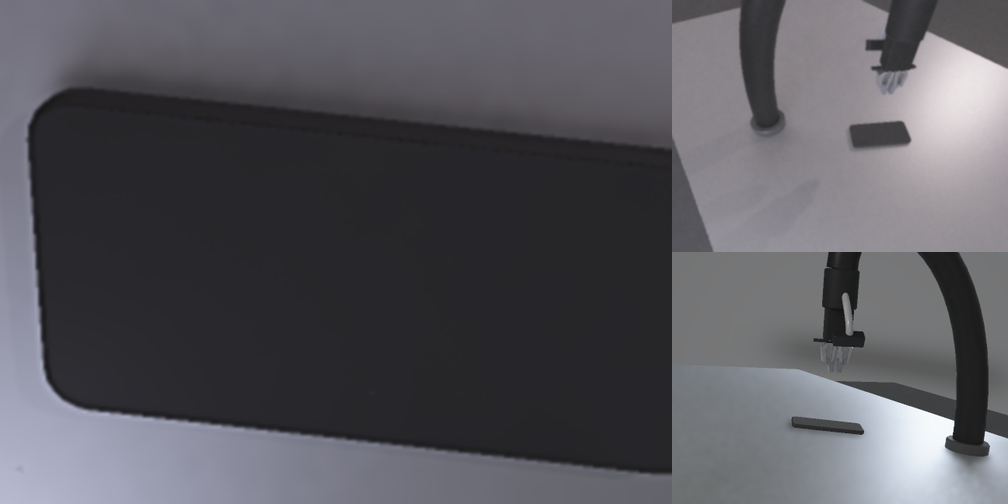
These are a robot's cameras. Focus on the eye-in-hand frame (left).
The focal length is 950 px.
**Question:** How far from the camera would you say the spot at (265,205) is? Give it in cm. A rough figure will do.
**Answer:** Roughly 19 centimeters.

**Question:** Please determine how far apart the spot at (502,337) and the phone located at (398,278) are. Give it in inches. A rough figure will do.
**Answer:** About 1 inch.

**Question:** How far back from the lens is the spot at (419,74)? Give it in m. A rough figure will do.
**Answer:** It's 0.19 meters away.

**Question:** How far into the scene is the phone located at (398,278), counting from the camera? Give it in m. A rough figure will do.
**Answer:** Approximately 0.20 meters.

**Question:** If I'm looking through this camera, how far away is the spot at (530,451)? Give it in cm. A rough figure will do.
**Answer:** Depth: 21 centimeters.

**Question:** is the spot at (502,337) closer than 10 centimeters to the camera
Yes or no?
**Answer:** No

